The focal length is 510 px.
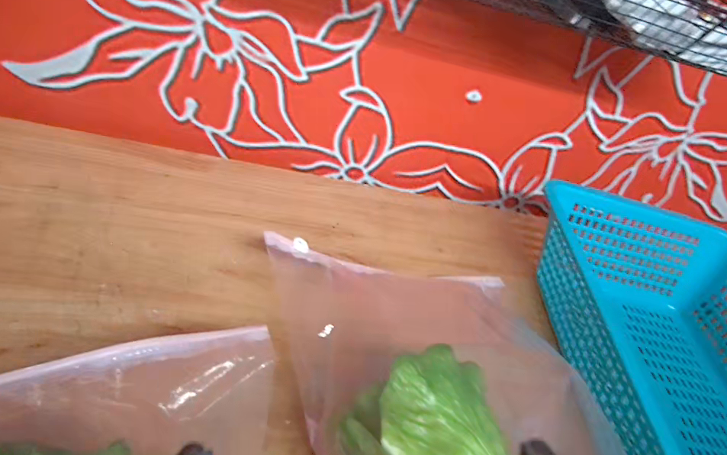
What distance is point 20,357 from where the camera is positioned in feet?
1.188

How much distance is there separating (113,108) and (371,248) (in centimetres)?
31.2

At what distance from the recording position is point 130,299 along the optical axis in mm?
420

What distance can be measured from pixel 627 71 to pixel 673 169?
0.188 meters

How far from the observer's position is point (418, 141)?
63.3cm

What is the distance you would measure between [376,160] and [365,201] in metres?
0.062

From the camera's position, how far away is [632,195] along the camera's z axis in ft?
2.445

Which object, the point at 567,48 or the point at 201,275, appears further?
the point at 567,48

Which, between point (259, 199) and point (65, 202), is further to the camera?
point (259, 199)

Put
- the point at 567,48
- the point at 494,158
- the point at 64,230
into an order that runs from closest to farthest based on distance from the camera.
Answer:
the point at 64,230, the point at 567,48, the point at 494,158

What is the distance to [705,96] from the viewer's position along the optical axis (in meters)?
0.657

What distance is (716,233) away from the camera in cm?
59.6

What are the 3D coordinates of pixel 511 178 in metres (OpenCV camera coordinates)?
(0.200, -0.066, 0.693)

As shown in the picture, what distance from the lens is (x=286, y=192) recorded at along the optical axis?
574 millimetres

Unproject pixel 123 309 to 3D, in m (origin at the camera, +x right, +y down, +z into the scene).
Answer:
(-0.190, 0.058, 0.412)

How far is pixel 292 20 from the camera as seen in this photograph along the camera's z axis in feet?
1.698

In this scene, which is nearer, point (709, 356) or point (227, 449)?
point (227, 449)

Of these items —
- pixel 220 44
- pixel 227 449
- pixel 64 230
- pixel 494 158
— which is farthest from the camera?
pixel 494 158

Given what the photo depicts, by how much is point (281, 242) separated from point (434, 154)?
244 mm

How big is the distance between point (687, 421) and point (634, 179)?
32.8 centimetres

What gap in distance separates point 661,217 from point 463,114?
24.7cm

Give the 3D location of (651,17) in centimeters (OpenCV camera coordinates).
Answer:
(23.7, -16.3, 40.9)

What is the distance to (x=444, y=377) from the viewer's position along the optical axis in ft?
1.083
